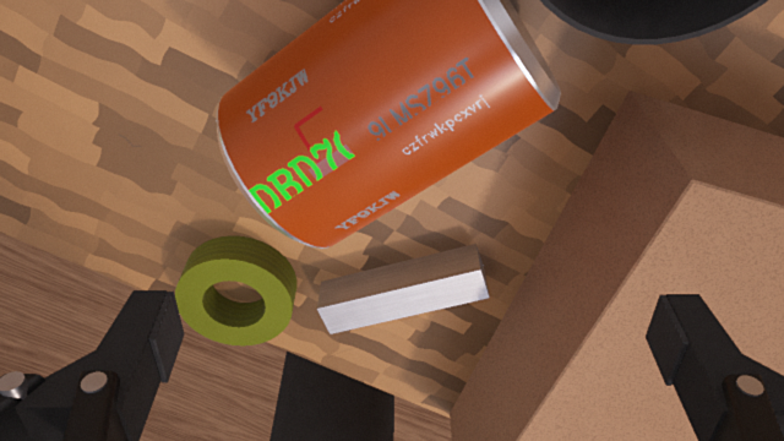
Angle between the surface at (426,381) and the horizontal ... 0°
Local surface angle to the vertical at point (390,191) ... 60°
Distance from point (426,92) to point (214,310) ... 19.3 cm
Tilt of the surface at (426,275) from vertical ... 0°
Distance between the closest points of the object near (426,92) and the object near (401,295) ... 5.6 cm
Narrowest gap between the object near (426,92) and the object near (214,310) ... 5.4 cm
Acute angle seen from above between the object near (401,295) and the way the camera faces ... 72°
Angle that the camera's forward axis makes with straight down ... 35°
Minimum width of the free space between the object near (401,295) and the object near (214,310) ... 1.3 cm
